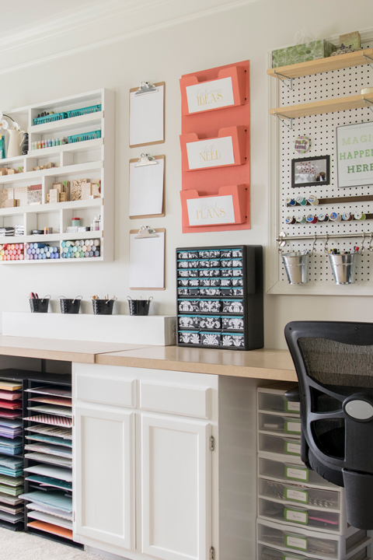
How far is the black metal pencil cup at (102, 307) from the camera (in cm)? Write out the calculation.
Edge pixels: (91, 300), (115, 300)
Actual size ≈ 14.0 cm
Size in the image = 115 − 91 = 24 px
Focal length ≈ 540 px
Distance from the camera = focal length × actual size ÷ size in the image = 540 × 14.0 ÷ 24 = 315.0 cm
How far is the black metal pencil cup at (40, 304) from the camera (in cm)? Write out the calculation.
Edge pixels: (28, 298), (50, 298)
Actual size ≈ 13.8 cm
Size in the image = 50 − 28 = 22 px
Distance from the camera = focal length × actual size ÷ size in the image = 540 × 13.8 ÷ 22 = 338.7 cm
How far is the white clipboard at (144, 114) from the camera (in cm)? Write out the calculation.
Edge pixels: (144, 84), (144, 146)
Actual size ≈ 36.7 cm
Size in the image = 146 − 84 = 62 px
Distance from the camera = focal length × actual size ÷ size in the image = 540 × 36.7 ÷ 62 = 319.6 cm
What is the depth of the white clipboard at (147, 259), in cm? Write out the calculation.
Edge pixels: (146, 229), (146, 290)
Actual size ≈ 35.6 cm
Size in the image = 290 − 229 = 61 px
Distance from the camera = focal length × actual size ÷ size in the image = 540 × 35.6 ÷ 61 = 315.1 cm
